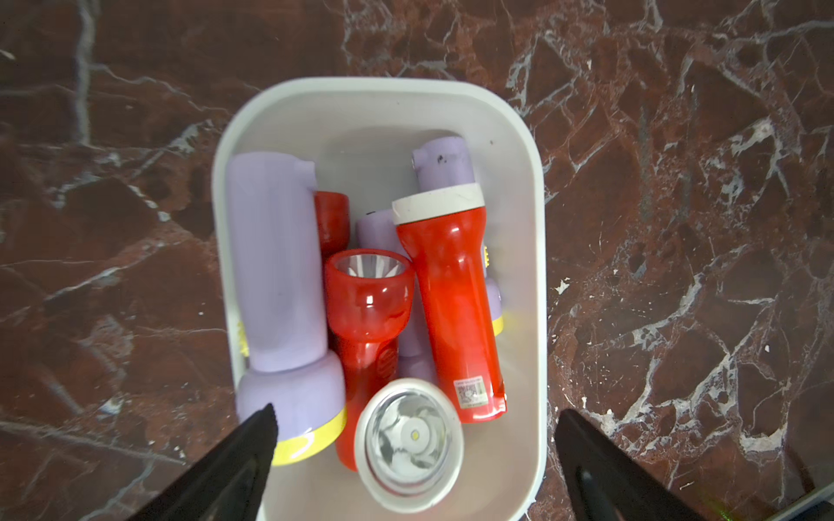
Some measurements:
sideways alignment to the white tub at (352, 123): left: 3.7 centimetres
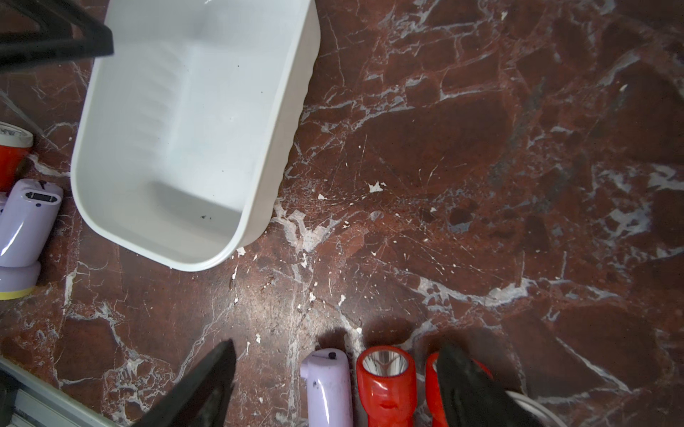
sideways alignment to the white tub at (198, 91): left: 14.1 centimetres
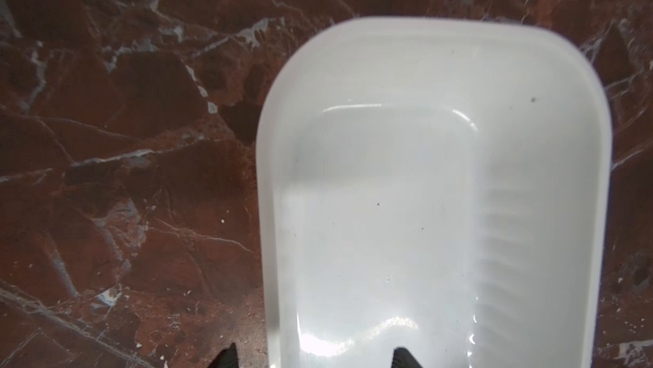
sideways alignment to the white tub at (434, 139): right: 7.9 centimetres
